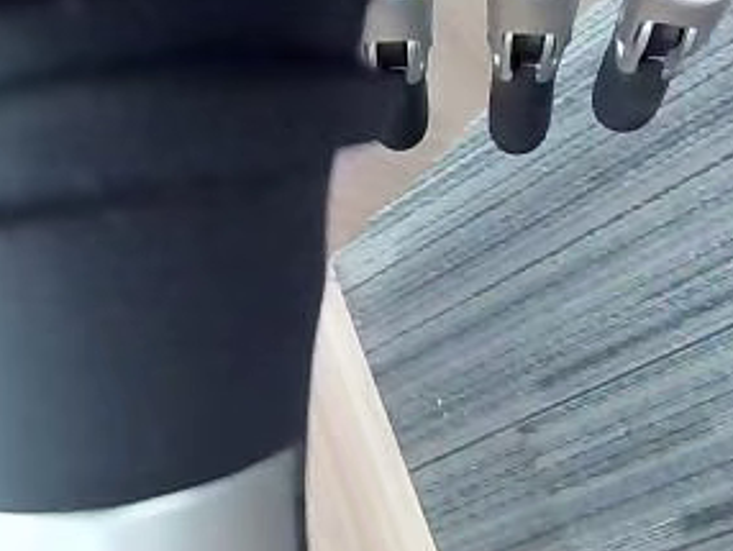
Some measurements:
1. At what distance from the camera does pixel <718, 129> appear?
585 millimetres
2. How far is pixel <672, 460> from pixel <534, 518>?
125 millimetres
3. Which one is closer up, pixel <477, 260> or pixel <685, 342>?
Pixel <685, 342>
